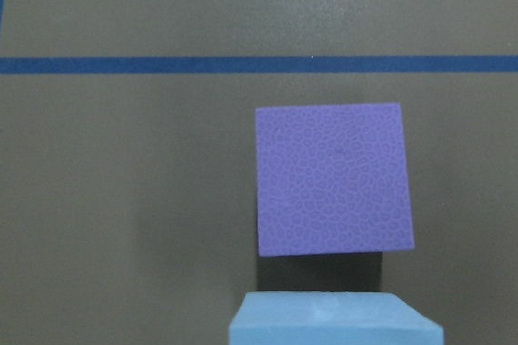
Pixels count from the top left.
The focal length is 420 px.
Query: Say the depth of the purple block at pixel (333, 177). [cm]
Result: 17 centimetres
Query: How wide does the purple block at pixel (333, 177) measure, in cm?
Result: 6 centimetres
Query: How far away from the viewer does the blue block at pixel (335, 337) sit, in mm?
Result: 128 millimetres
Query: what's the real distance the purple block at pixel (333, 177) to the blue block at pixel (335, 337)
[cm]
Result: 6 centimetres
